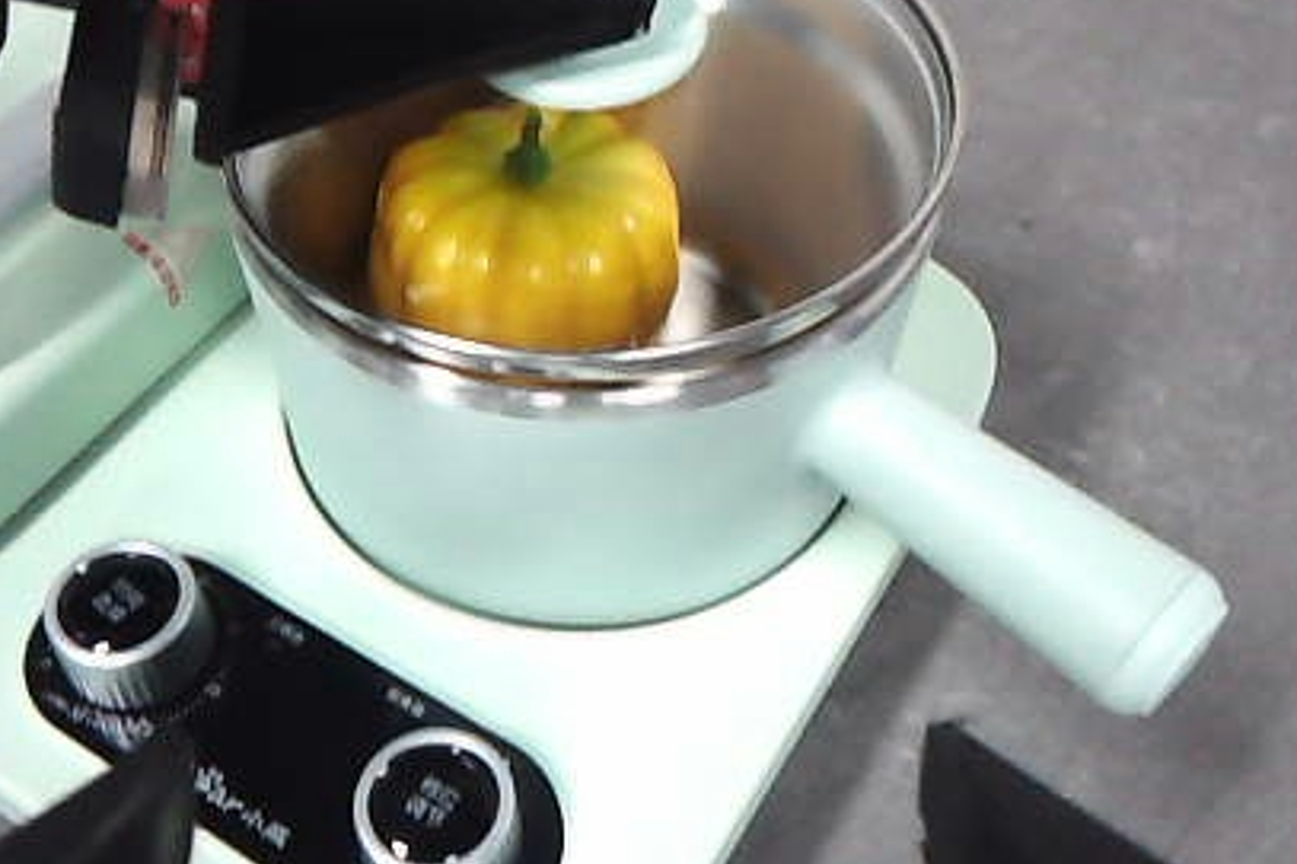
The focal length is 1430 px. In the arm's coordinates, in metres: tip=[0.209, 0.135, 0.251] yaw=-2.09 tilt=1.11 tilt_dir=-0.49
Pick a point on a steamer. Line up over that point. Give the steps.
Steamer: pixel (591, 508)
Going straight down, the gripper lands: below the image
Gap right in the image ≈ 0.001 m
Gap up in the image ≈ 0.124 m
Image right, in the arm's axes = (cos(yaw), sin(yaw)) = (cos(-2.09), sin(-2.09)) = (-0.496, -0.868)
Image up, in the arm's axes = (-sin(yaw), cos(yaw)) = (0.868, -0.496)
Move = gap right × image right + gap up × image up = 0.001 × (-0.496, -0.868) + 0.124 × (0.868, -0.496) = (0.107, -0.062) m
Target = tip + move = (0.209, 0.135) + (0.107, -0.062) = (0.316, 0.073) m
Length of the move = √(0.107² + (-0.062)²) = 0.124 m
Lined up before moving (within 0.02 m)? 0.124 ≥ 0.02, so no
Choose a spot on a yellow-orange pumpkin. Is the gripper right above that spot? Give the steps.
Yellow-orange pumpkin: pixel (527, 231)
Going straight down, the gripper lands: below the image
Gap right in the image ≈ -0.013 m
Gap up in the image ≈ 0.206 m
Image right, in the arm's axes = (cos(yaw), sin(yaw)) = (cos(-2.09), sin(-2.09)) = (-0.496, -0.868)
Image up, in the arm's axes = (-sin(yaw), cos(yaw)) = (0.868, -0.496)
Move = gap right × image right + gap up × image up = -0.013 × (-0.496, -0.868) + 0.206 × (0.868, -0.496) = (0.185, -0.091) m
Target = tip + move = (0.209, 0.135) + (0.185, -0.091) = (0.394, 0.044) m
Length of the move = √(0.185² + (-0.091)²) = 0.206 m
Lined up (within 0.02 m)? 0.206 ≥ 0.02, so no
